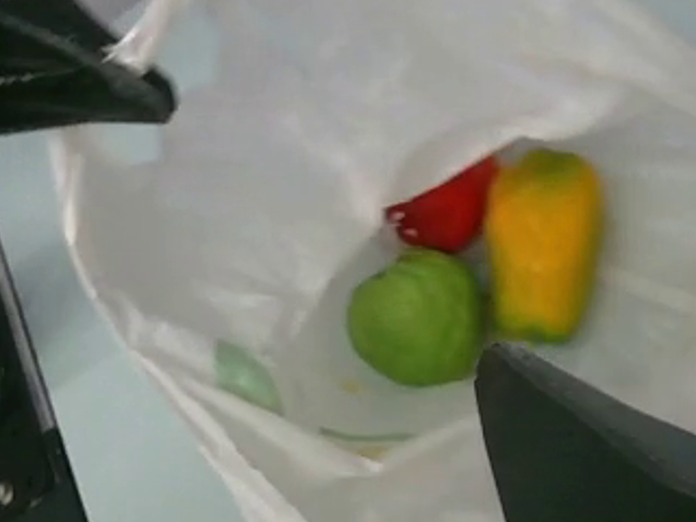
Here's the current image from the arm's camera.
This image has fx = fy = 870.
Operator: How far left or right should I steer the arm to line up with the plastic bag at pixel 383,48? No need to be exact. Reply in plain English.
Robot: I'd say 69 millimeters right.
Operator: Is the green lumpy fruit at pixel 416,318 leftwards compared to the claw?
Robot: No
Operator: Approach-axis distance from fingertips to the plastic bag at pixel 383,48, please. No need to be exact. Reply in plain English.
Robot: 241 millimeters.
